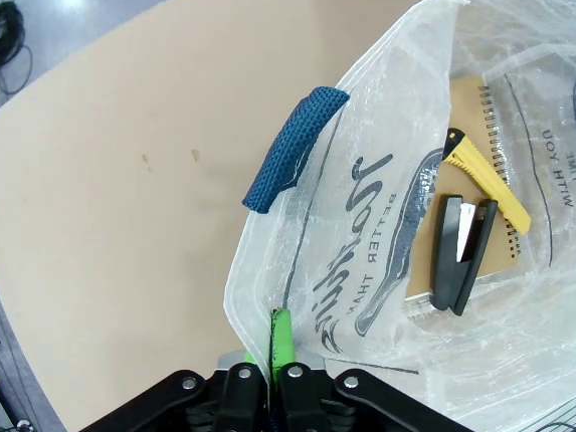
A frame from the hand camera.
The distance between the lens and the brown spiral notebook at [469, 115] is 0.300 meters.
The actual distance between the brown spiral notebook at [469, 115] and the point at [474, 327] is close to 0.196 meters.
The estimated distance from the black stapler at [459, 250] to the point at [199, 2] is 0.368 meters.
The black stapler at [459, 250] appears at a camera distance of 0.300 meters.
